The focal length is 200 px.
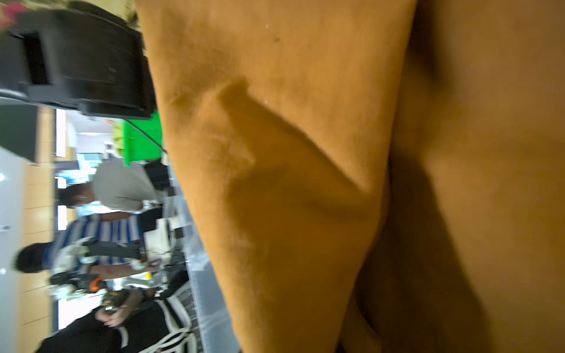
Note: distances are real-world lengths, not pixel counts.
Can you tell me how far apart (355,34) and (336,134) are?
2.6 centimetres

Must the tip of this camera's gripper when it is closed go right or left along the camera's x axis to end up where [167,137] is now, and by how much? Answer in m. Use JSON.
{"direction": "left", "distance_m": 0.042}

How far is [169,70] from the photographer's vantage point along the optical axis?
0.213ft

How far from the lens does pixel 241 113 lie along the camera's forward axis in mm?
65

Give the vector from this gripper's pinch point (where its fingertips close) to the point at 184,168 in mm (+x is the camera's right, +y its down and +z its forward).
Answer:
(-36, -54, -26)

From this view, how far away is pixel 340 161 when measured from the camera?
6.3 centimetres

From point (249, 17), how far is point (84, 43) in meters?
0.153

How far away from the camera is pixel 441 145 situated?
5.8 cm

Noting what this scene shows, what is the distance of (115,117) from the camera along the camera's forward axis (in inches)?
6.53

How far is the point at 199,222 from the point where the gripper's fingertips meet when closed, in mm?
54

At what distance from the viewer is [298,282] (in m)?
0.065

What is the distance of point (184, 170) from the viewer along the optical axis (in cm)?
6.9

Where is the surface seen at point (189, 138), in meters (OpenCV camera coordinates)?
(-0.033, -0.012, 0.067)

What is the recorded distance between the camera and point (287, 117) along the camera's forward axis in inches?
2.57

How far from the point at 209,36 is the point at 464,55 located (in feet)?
0.246

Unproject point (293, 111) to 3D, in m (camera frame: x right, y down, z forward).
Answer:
(0.002, -0.020, 0.064)

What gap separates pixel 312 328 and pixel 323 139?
0.185 feet

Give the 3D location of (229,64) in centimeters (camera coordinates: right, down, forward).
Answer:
(-1.9, -3.4, 6.5)

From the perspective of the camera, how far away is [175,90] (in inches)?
2.57
